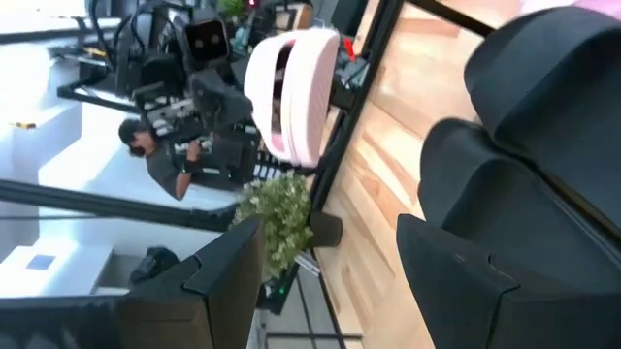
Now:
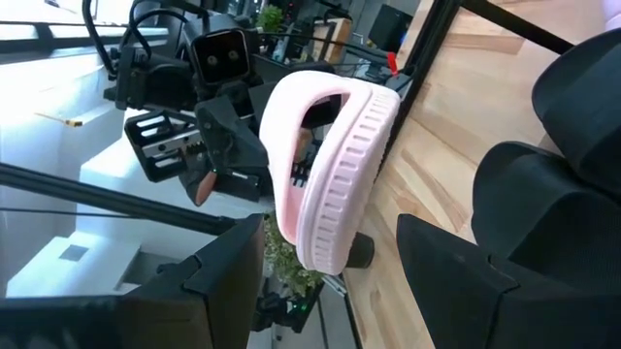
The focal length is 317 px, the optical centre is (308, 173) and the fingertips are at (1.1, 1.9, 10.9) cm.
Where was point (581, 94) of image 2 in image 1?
[496, 71]
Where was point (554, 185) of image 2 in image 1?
[478, 153]
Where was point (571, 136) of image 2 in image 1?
[490, 108]
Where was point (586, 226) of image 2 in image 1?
[504, 186]
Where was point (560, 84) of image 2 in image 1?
[484, 62]
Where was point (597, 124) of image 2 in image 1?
[510, 97]
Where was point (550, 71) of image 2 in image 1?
[477, 51]
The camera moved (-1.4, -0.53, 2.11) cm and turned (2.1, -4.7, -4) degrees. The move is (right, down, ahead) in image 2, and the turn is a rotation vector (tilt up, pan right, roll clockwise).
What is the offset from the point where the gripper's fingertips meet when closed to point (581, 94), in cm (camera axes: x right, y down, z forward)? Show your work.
In image 1: (496, 71)
Lens distortion: small
With the camera's turn undone = (496, 71) rotated by (-2.1, 4.7, 4) degrees = (537, 93)
Disparity in x = 537 - 581 = -44 px
Pixels from centre = 537 - 308 = 229 px
Depth = (focal length · move right - pixels from centre · move ahead) / disparity = (317 · (-1.4) - 229 · 2.11) / (-44) = (-443.8 - 483.19) / (-44) = -926.99 / (-44) = 21.1 cm
Right of the camera ≈ 18.5 cm
Down from the camera ≈ -5.3 cm
From the fingertips = (right, down, depth) - fingertips = (18.5, -5.3, 21.1) - (1.1, 1.9, 10.9) = (17.4, -7.2, 10.2) cm
Would the fingertips close on that exact spot? no
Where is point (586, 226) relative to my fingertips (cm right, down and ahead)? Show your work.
In image 1: (504, 186)
Lens distortion: small
With the camera's turn undone = (504, 186) rotated by (-2.1, 4.7, 4) degrees = (541, 214)
Disparity in x = 541 - 586 = -45 px
Pixels from centre = 541 - 308 = 233 px
Depth = (focal length · move right - pixels from centre · move ahead) / disparity = (317 · (-1.4) - 233 · 2.11) / (-45) = (-443.8 - 491.63) / (-45) = -935.43 / (-45) = 20.8 cm
Right of the camera ≈ 18.6 cm
Down from the camera ≈ 3.6 cm
From the fingertips = (right, down, depth) - fingertips = (18.6, 3.6, 20.8) - (1.1, 1.9, 10.9) = (17.5, 1.7, 9.9) cm
Would the fingertips close on that exact spot? no
